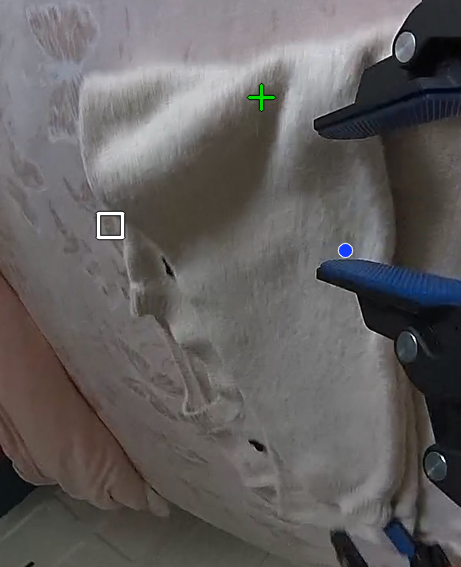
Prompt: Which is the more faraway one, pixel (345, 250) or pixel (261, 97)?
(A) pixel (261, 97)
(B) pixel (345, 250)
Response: B

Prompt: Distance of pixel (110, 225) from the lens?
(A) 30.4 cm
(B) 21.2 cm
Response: A

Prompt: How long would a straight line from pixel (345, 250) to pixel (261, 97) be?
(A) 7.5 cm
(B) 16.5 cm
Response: A

